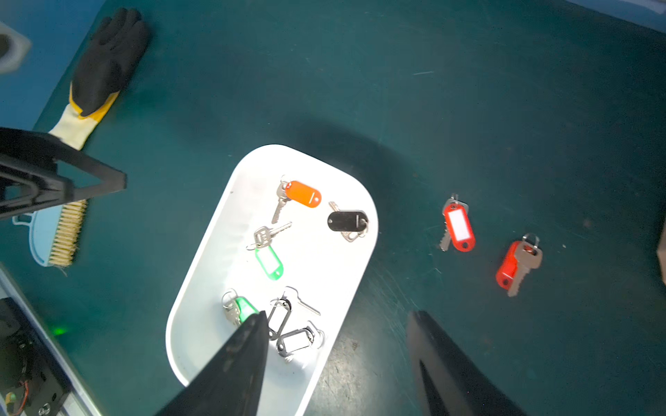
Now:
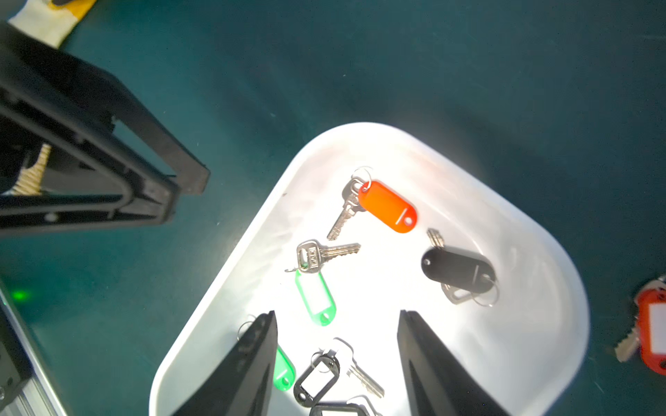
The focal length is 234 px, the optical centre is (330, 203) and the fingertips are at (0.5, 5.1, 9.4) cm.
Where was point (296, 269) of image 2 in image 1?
[255, 248]
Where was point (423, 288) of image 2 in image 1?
[332, 238]
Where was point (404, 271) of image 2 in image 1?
[321, 232]
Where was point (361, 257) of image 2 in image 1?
[295, 229]
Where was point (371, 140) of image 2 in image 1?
[275, 155]
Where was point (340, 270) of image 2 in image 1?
[283, 241]
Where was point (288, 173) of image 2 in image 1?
[232, 180]
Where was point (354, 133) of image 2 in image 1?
[266, 153]
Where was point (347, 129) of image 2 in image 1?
[260, 150]
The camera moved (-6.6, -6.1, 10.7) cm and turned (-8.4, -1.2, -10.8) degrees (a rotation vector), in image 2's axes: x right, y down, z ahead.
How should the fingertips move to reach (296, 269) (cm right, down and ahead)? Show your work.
Match in image 1: (255, 248)
Lens distortion: small
Without the rotation = (255, 248) rotated by (8.4, 1.2, 10.8) degrees = (258, 199)
Disparity in y = 199 - 269 = -70 px
Pixels from centre = 199 - 203 = -4 px
Depth = (focal length × move down - pixels from centre × move ahead) / disparity = (234 × (-6.1) - (-4) × 10.7) / (-70) = (-1427.4 - (-42.8)) / (-70) = -1384.6 / (-70) = 19.8 cm
Right of the camera ≈ -2.9 cm
Down from the camera ≈ 5.3 cm
From the fingertips = (right, down, depth) - fingertips = (-2.9, 5.3, 19.8) - (0.5, 5.1, 9.4) = (-3.4, 0.2, 10.4) cm
Would closing now pinch that exact spot? no
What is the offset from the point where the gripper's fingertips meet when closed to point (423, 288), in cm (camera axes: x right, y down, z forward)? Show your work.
Match in image 1: (332, 238)
Lens distortion: small
Without the rotation = (332, 238) rotated by (8.4, 1.2, 10.8) degrees = (334, 204)
Disparity in x = 334 - 423 = -89 px
Pixels from centre = 334 - 330 = 4 px
Depth = (focal length × move right - pixels from centre × move ahead) / disparity = (234 × (-6.6) - 4 × 10.7) / (-89) = (-1544.4 - 42.8) / (-89) = -1587.2 / (-89) = 17.8 cm
Right of the camera ≈ 7.1 cm
Down from the camera ≈ 6.1 cm
From the fingertips = (right, down, depth) - fingertips = (7.1, 6.1, 17.8) - (0.5, 5.1, 9.4) = (6.6, 1.0, 8.4) cm
Would closing now pinch that exact spot? no
